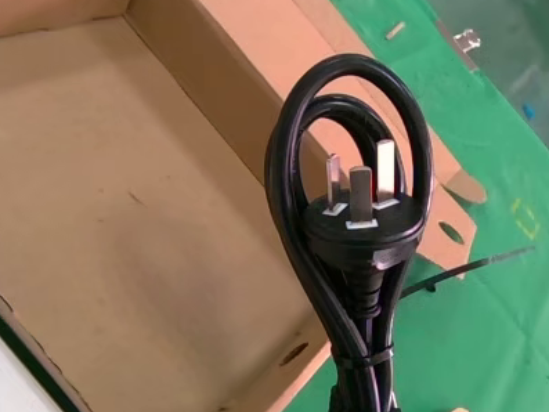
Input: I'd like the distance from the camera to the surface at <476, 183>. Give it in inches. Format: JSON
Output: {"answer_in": 19.8}
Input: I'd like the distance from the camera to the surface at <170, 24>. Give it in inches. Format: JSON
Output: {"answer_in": 14.1}
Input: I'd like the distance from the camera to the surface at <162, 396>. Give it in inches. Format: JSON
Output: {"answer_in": 10.4}
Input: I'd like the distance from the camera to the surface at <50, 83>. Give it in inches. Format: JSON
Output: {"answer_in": 12.6}
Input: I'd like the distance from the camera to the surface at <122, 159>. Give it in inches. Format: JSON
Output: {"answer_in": 12.5}
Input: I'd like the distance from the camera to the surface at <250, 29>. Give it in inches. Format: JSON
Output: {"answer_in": 14.6}
